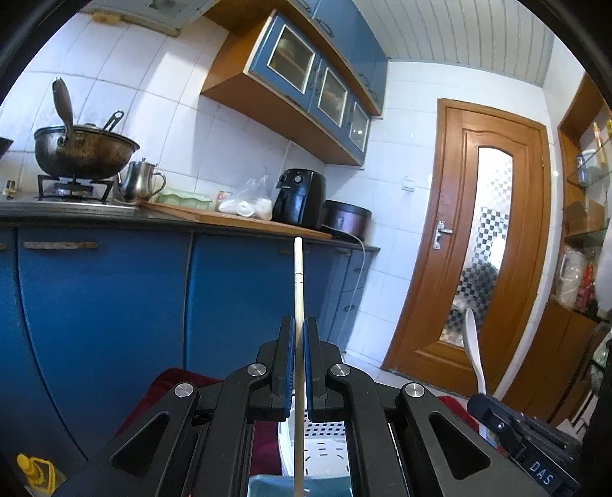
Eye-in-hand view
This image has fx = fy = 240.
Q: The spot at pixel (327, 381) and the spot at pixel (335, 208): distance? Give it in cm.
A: 130.8 centimeters.
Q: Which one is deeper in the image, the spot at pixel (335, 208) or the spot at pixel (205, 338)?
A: The spot at pixel (335, 208).
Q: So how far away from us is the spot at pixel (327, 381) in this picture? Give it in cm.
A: 7.7 centimeters.
